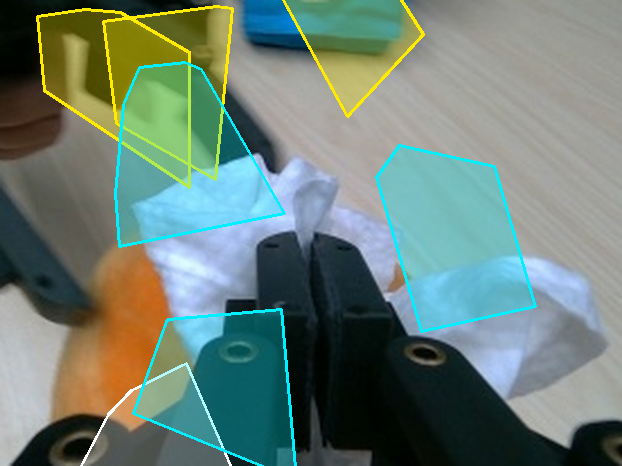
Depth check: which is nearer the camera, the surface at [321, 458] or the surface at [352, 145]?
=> The surface at [321, 458]
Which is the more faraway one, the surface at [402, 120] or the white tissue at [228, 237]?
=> The surface at [402, 120]
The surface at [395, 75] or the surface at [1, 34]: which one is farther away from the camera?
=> The surface at [395, 75]
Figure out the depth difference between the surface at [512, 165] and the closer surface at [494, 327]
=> Approximately 224 mm
